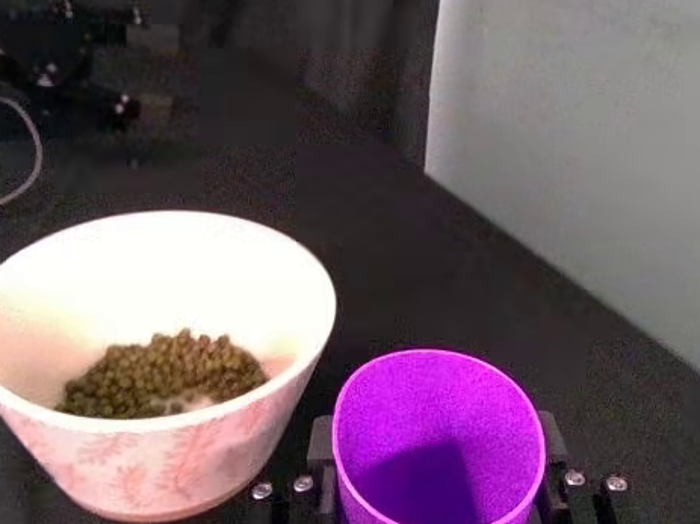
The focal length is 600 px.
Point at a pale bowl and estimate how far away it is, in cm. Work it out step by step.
Position in the image: (2, 307)
Opposite edges: (32, 455), (282, 233)
Size in the image = √((282 - 32)² + (455 - 233)²) = 334 px
True size ≈ 12.9 cm
Depth = focal length × true size / size in the image = 600 × 12.9 / 334 = 23.2 cm
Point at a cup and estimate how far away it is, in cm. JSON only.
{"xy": [434, 449], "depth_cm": 16.5}
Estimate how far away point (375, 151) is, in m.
0.579
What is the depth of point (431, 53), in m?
0.845
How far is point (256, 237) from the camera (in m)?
0.283
